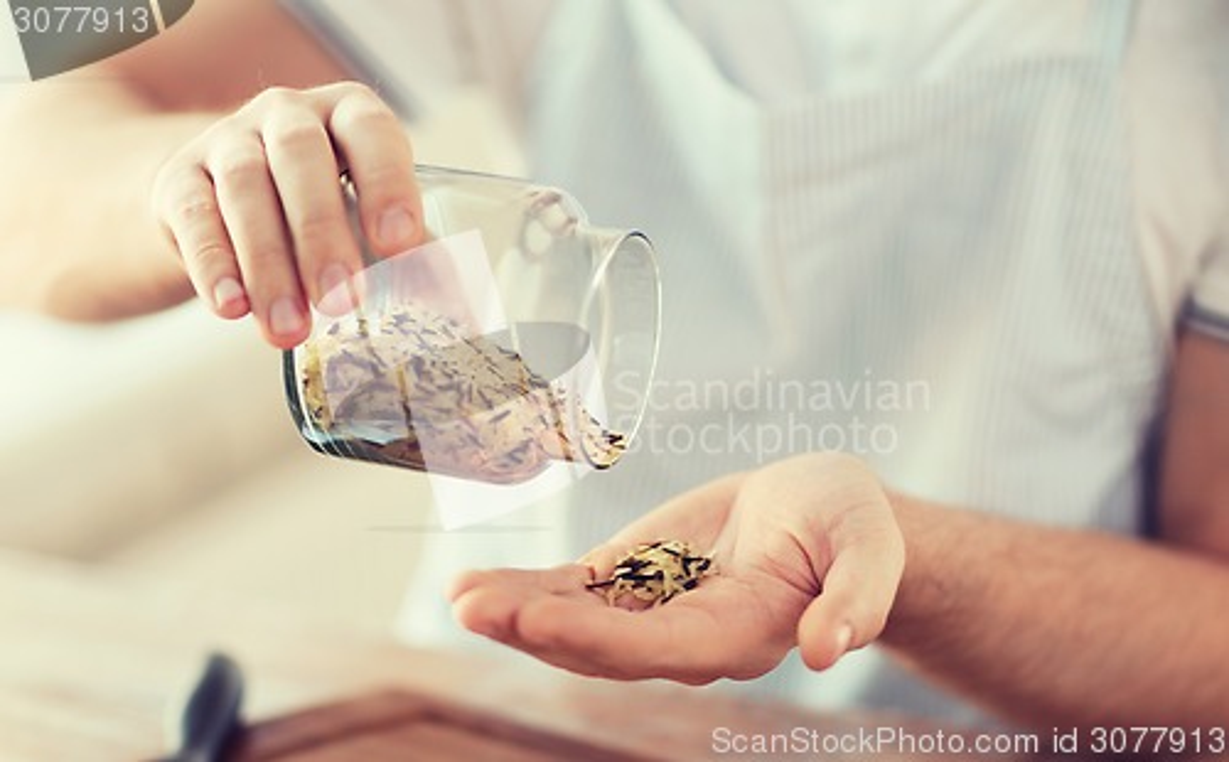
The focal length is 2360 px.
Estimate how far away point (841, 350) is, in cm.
103.4
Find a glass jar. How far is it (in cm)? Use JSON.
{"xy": [485, 340], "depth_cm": 79.1}
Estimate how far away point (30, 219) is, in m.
0.878
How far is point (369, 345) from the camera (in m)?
0.777
